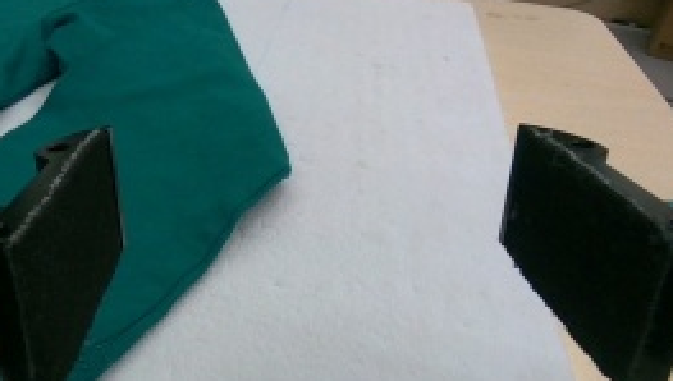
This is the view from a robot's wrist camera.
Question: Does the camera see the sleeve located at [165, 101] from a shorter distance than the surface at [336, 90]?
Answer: Yes.

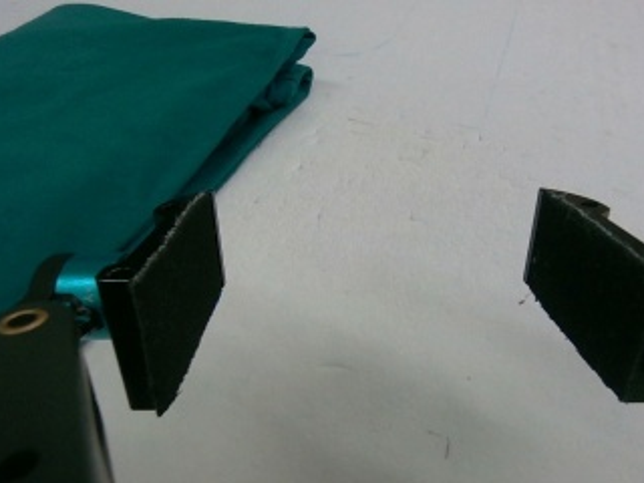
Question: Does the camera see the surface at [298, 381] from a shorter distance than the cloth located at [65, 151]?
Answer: Yes.

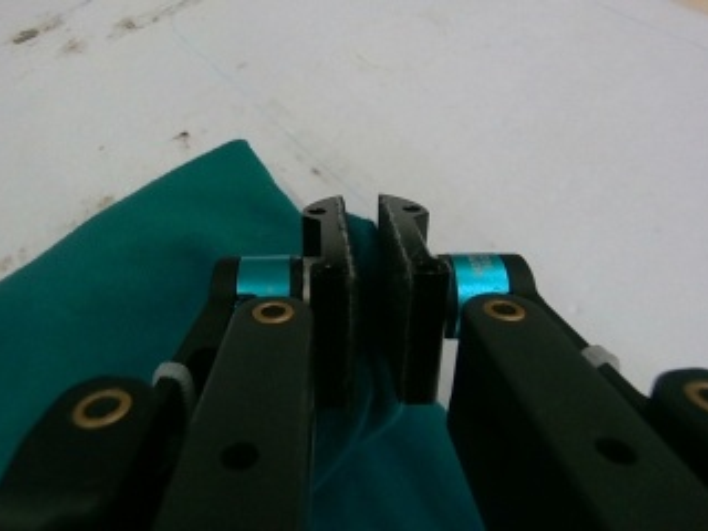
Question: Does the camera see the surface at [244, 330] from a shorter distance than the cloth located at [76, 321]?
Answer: Yes.

